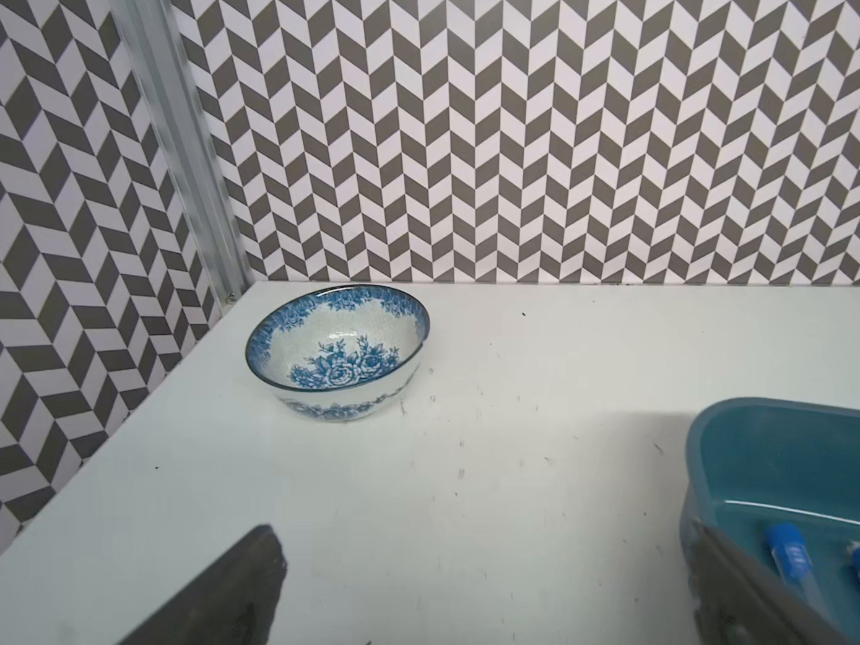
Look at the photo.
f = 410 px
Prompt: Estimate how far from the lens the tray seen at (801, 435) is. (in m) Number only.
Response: 0.225

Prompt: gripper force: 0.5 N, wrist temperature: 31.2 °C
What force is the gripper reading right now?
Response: 0.5 N

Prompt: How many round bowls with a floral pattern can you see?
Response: Just one.

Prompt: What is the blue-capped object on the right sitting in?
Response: It is sitting inside the teal container.

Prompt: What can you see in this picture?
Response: There is a blue and white bowl, a teal container with blue-tipped items in it, a white table, patterned walls and the dark gripper fingers.

